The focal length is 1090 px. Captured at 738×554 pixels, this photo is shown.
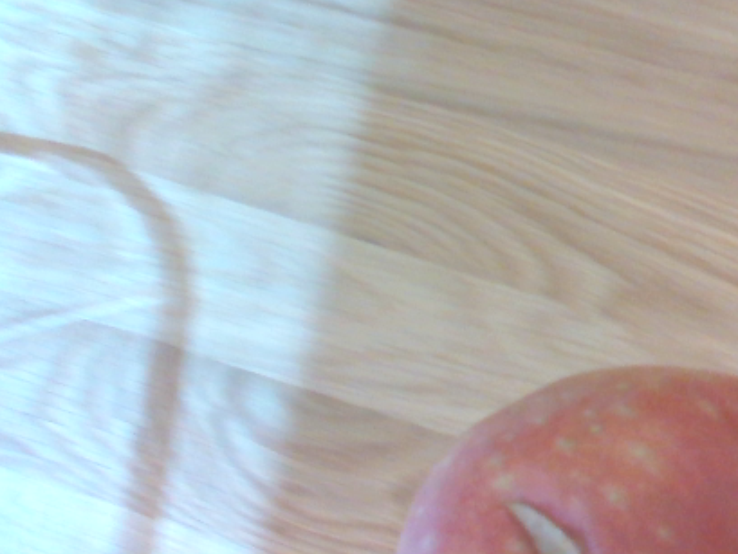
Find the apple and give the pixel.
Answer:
(684, 529)

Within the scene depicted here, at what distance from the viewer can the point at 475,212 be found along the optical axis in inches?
13.59

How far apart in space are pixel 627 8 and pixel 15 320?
0.22 meters

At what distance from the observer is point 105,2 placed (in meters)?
0.36

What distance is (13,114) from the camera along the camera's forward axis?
359 millimetres

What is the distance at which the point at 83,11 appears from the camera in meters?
0.36

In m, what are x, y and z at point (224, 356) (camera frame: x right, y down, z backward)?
(-0.046, 0.025, -0.349)

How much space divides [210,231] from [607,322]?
129 mm

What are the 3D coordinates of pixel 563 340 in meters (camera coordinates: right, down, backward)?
(0.061, 0.020, -0.340)

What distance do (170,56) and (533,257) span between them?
5.30 inches

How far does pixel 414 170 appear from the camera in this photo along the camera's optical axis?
34.8 centimetres

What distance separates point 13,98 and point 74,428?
0.11 m

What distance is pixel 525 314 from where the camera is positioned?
341mm

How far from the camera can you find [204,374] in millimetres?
349

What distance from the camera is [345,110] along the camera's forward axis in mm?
352
